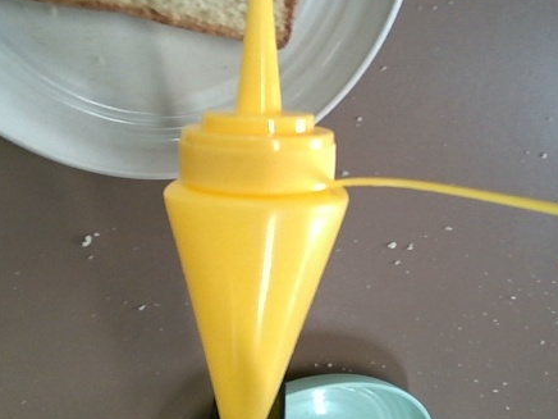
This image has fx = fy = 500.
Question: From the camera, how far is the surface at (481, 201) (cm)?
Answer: 31

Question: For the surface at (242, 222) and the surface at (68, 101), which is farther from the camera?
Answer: surface at (68, 101)

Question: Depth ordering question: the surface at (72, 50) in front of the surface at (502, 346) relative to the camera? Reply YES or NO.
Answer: YES

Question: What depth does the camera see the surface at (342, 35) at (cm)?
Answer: 22

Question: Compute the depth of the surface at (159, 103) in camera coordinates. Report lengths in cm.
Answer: 22

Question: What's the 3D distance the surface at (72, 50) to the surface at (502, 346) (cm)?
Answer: 35

